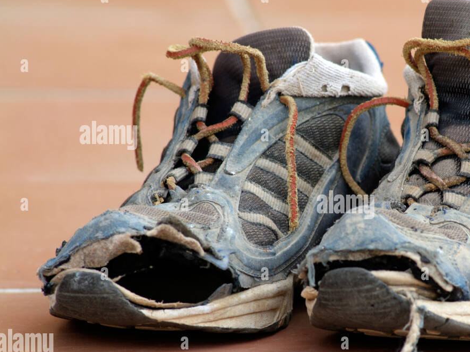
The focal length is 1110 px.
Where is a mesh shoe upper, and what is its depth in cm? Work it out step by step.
Pixel: (243, 170)
Edge pixels: (46, 289), (377, 59)
Span in the image = sqrt((377 - 46)**2 + (289 - 59)**2) = 403 px
True span ~ 19.2 cm
Depth = focal length * true span / span in the image = 1110 * 19.2 / 403 = 52.9 cm
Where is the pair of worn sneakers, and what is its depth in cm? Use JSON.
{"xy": [371, 200], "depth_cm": 51.8}
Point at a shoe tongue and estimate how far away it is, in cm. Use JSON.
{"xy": [465, 77], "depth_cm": 51.3}
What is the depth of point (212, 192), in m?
0.51
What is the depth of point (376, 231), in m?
0.45
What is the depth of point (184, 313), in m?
0.47
